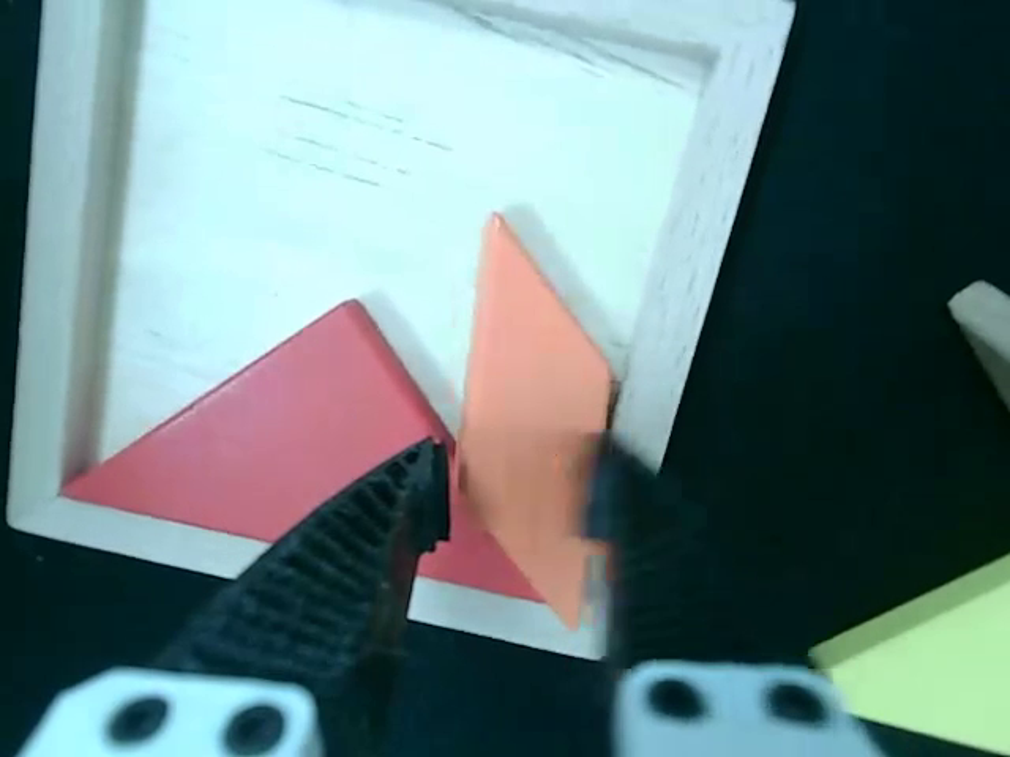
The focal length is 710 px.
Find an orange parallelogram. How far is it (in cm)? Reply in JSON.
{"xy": [531, 417], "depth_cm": 13.7}
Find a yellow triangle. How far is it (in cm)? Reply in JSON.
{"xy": [930, 661], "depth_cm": 14.5}
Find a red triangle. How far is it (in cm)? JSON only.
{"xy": [269, 432], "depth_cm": 14.2}
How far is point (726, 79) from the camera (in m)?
0.13
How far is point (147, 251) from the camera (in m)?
0.14
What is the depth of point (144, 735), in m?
0.07
